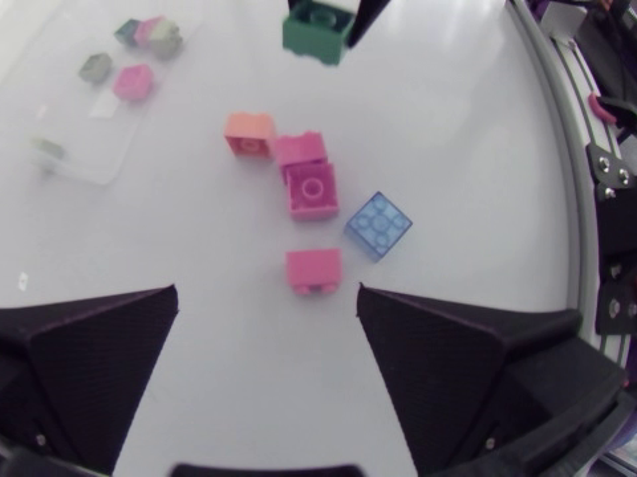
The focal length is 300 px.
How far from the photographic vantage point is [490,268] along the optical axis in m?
0.197

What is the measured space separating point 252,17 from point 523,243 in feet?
1.124

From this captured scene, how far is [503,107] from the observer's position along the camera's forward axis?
23.0 cm

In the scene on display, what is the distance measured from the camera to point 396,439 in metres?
0.171

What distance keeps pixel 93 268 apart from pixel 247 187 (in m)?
0.148

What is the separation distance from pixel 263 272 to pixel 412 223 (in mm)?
103

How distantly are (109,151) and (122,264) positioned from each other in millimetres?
113

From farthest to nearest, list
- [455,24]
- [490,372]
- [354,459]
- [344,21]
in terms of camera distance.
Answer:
[455,24] > [354,459] > [344,21] > [490,372]

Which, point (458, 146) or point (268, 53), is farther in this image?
point (268, 53)

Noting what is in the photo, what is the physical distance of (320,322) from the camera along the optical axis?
190mm

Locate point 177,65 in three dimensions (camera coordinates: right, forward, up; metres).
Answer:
(-0.138, 0.244, 0.177)

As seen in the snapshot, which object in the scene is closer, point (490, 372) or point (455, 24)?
point (490, 372)

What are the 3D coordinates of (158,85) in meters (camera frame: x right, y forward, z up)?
(-0.154, 0.238, 0.152)

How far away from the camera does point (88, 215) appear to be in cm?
20.8

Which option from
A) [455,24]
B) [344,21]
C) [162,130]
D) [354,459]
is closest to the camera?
[344,21]

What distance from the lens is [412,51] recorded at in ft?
0.802

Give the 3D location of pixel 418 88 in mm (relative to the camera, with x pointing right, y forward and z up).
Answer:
(94, 233, 129)

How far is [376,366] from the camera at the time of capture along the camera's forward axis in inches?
7.22

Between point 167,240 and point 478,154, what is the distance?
10.06 inches

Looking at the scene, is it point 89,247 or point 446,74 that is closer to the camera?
point 89,247

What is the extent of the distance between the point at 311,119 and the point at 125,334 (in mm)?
205

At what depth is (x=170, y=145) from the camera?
222 mm

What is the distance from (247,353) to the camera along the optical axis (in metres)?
0.186
